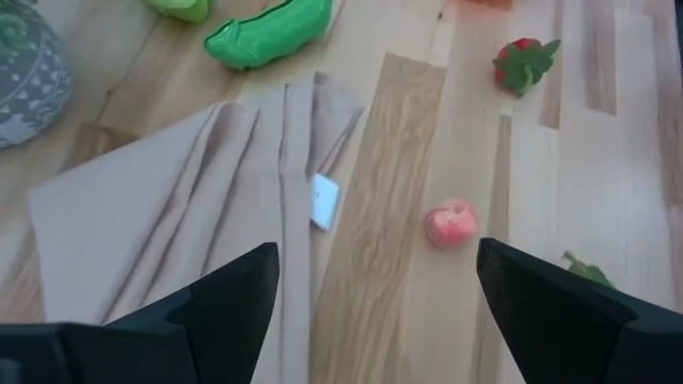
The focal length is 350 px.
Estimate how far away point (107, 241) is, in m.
0.168
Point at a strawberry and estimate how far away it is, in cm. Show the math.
Position in the image: (523, 62)
Edge pixels: (510, 44), (541, 75)
Size in the image = √((541 - 510)² + (75 - 44)²) = 44 px
True size ≈ 3.0 cm
Depth = focal length · true size / size in the image = 350 · 3.0 / 44 = 23.9 cm
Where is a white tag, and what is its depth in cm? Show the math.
Position in the image: (323, 187)
Edge pixels: (325, 177), (325, 230)
Size in the image = 230 - 177 = 53 px
True size ≈ 3.1 cm
Depth = focal length · true size / size in the image = 350 · 3.1 / 53 = 20.5 cm
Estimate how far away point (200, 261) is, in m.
0.175
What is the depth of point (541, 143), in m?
0.240
